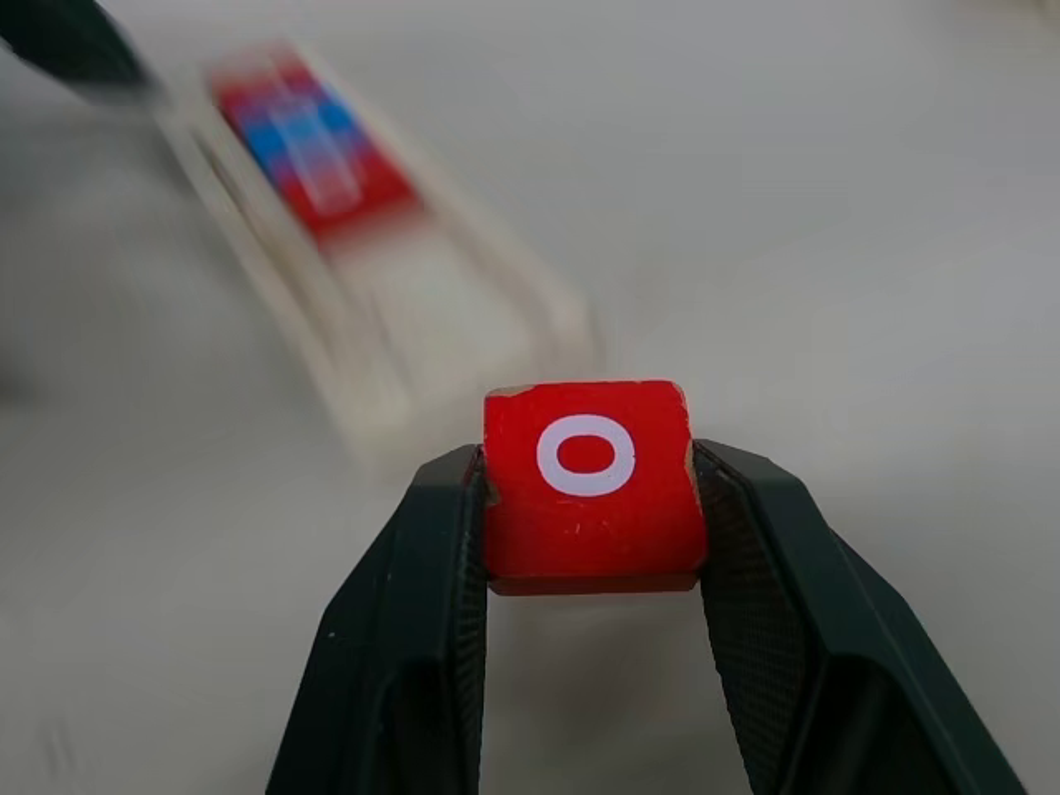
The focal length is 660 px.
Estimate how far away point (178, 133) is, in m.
0.217
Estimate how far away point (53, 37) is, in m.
0.155
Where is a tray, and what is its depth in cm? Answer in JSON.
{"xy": [383, 317], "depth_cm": 16.3}
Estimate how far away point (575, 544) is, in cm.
8.5
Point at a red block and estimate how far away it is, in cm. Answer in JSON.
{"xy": [588, 481], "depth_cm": 9.0}
